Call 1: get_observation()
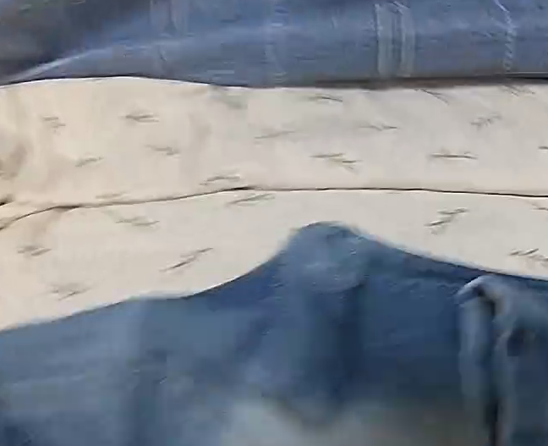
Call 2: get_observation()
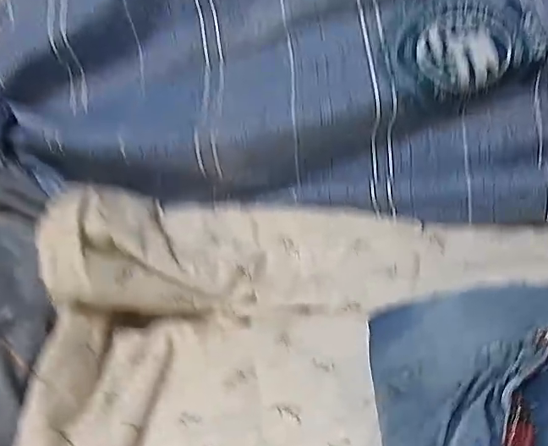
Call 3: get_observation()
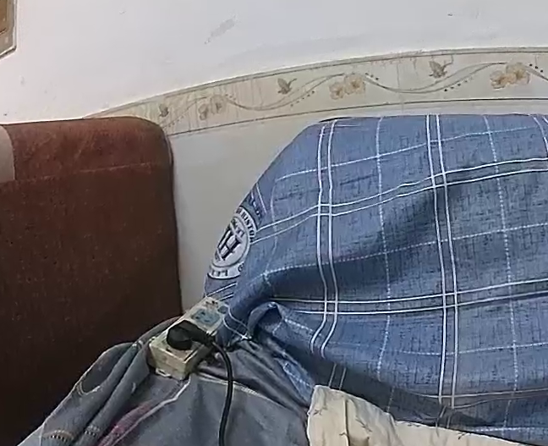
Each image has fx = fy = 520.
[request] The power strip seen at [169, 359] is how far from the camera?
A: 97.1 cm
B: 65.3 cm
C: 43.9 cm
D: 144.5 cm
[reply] B
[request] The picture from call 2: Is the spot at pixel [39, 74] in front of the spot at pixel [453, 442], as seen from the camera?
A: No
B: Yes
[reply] A
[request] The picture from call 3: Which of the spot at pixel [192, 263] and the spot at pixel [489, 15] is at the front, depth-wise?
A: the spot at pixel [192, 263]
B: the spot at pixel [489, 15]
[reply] B
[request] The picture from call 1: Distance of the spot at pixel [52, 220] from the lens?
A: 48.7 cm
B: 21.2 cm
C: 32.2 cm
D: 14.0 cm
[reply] C
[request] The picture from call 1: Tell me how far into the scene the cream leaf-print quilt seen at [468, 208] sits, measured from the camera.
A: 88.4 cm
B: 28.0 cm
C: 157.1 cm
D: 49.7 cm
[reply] B
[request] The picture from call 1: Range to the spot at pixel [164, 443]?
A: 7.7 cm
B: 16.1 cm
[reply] B
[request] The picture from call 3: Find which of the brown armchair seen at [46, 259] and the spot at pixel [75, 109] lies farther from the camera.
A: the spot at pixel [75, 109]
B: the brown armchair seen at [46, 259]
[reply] A
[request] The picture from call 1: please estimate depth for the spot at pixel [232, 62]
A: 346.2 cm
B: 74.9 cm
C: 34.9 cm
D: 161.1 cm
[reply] C
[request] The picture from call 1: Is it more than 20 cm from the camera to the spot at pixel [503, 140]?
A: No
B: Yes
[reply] B
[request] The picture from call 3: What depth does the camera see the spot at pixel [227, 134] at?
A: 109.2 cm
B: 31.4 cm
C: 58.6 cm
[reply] A
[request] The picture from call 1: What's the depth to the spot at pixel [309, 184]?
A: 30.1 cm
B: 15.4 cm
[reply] A
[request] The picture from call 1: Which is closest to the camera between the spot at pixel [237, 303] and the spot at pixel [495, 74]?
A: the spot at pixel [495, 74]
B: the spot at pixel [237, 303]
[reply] B
